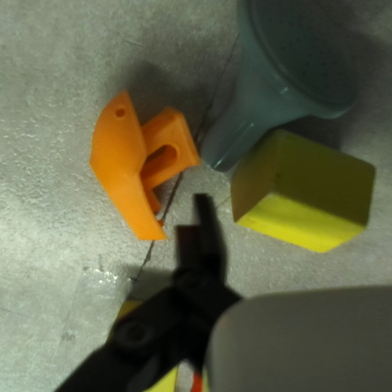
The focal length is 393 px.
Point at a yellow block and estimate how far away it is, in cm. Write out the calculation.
Location: (304, 188)
Edge pixels: (236, 168), (368, 216)
Size in the image = sqrt((368 - 236)^2 + (216 - 168)^2) = 140 px
Physical size ≈ 5.2 cm
Depth = focal length * physical size / size in the image = 393 * 5.2 / 140 = 14.6 cm
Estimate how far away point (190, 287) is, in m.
0.104
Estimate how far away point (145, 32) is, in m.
0.154
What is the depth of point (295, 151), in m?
0.140
